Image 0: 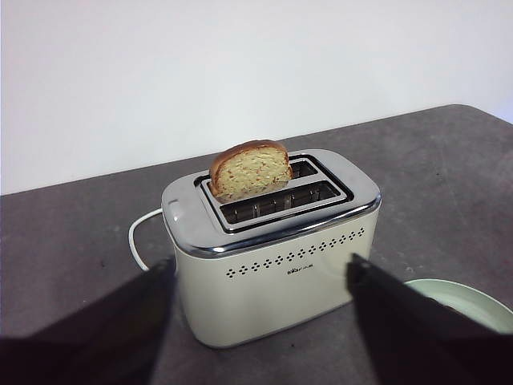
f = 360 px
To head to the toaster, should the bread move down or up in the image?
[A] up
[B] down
[B]
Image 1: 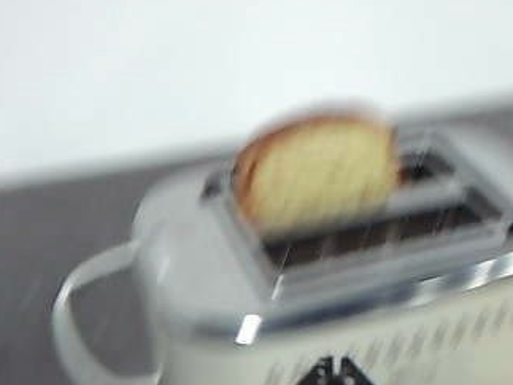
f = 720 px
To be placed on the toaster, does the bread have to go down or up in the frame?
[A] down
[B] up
[A]
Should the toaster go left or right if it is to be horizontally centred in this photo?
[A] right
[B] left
[B]
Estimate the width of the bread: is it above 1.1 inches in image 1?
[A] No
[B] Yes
[B]
